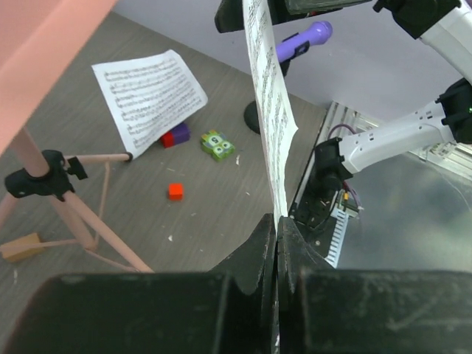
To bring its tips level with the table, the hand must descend 48 cm.
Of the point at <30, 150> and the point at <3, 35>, the point at <30, 150> is lower.
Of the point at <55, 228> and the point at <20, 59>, the point at <55, 228> is lower.
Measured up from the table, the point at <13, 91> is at 47 cm.
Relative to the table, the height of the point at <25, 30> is 47 cm.
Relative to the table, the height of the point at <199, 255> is 0 cm.
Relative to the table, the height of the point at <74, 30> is 47 cm.
